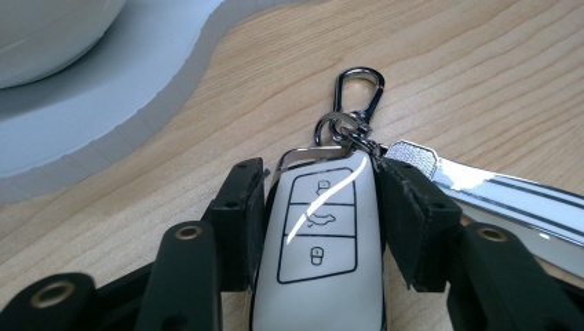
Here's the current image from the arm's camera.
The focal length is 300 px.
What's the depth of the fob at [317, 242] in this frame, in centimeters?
About 8.3 centimeters.
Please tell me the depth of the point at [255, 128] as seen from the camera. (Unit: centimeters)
About 12.8 centimeters.
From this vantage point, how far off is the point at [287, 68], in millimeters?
About 145 millimeters.
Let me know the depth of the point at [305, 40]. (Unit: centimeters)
About 15.3 centimeters.
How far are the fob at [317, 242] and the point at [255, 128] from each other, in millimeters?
About 63 millimeters.
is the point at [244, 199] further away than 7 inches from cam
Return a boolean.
False
